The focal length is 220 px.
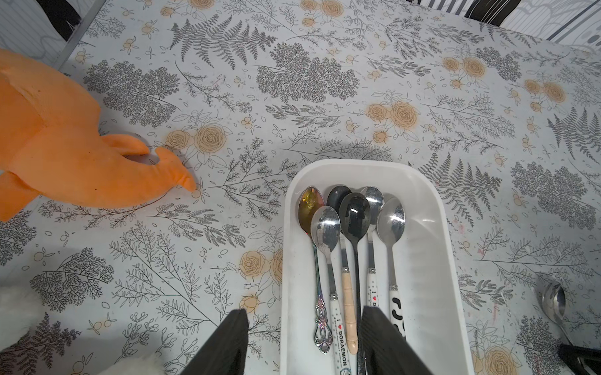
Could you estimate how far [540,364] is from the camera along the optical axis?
0.841ft

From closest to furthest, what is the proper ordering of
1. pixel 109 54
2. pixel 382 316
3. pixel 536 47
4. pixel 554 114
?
pixel 382 316
pixel 109 54
pixel 554 114
pixel 536 47

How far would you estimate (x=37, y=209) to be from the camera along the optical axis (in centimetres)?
25.2

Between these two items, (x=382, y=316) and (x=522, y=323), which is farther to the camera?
(x=522, y=323)

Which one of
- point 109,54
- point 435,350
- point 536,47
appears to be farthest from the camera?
point 536,47

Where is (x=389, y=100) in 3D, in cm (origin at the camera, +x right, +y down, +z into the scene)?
(13.6, -12.4, 34.5)

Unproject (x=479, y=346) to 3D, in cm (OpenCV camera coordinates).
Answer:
(20.5, 17.2, 25.5)

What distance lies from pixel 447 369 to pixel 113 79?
1.651 ft

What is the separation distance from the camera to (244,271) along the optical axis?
25.5 cm

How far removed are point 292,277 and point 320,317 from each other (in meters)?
0.050

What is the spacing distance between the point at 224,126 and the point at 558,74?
57.7cm

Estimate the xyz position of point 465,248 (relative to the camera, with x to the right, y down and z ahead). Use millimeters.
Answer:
(213, 74, 289)

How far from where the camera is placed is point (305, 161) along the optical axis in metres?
0.302

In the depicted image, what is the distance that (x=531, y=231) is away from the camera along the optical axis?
306 millimetres

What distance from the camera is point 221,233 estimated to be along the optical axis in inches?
10.40

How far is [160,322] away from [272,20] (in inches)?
16.53

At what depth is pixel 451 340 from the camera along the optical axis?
20.6 cm

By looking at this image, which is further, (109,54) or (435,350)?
(109,54)

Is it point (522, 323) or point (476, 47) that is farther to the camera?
point (476, 47)

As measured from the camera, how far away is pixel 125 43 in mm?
328

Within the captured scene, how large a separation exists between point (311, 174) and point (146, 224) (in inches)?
7.77

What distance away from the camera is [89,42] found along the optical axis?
0.322 metres

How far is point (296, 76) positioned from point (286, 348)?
1.053 feet
